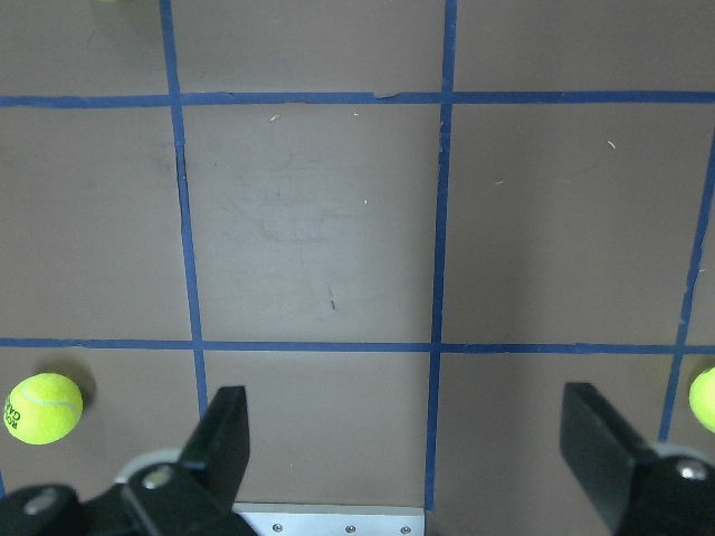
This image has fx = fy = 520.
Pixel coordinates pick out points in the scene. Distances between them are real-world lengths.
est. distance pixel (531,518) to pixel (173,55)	589 mm
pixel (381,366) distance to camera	527 mm
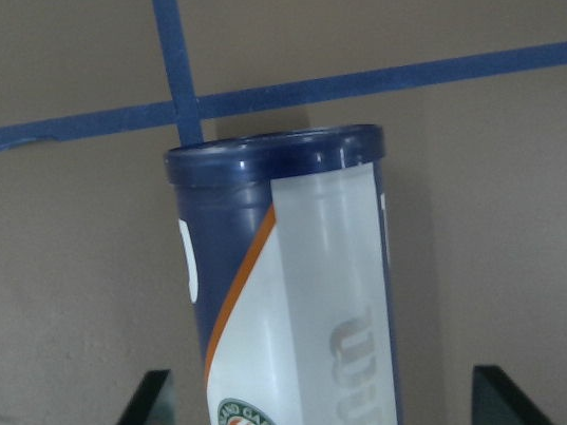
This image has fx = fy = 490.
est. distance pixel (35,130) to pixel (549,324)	250 mm
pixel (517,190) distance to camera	224 mm
